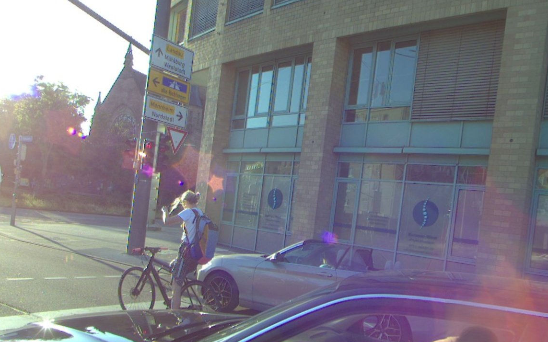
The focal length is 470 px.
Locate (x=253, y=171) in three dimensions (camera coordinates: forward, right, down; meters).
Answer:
(19.32, -0.85, 0.02)

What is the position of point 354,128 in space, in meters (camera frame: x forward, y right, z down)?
(14.87, 2.44, -1.25)

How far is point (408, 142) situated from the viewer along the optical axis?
13650mm

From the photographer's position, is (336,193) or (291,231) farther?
(291,231)

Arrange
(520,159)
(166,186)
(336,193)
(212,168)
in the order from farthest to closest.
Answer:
(166,186) → (212,168) → (336,193) → (520,159)

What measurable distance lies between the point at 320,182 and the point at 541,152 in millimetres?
5746

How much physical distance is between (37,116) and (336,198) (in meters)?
40.2

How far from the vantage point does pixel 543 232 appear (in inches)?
450

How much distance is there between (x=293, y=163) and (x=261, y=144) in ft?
6.01

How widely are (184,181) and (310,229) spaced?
50940mm

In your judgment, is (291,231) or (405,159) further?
(291,231)

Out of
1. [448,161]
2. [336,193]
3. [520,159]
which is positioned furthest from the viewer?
[336,193]

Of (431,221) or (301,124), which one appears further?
(301,124)

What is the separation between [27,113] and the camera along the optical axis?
4609 centimetres

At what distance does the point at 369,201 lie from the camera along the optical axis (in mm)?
14360

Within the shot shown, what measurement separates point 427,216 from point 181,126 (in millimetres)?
7394

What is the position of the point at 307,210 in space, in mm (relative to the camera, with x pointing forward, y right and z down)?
(14612, 1021, 1196)

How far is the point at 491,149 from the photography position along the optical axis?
38.6 ft

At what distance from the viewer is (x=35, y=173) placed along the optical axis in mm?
62501

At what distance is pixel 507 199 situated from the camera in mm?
11230

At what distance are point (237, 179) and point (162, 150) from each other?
21.7ft

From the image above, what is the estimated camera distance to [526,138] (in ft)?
36.7

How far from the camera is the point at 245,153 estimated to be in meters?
17.7
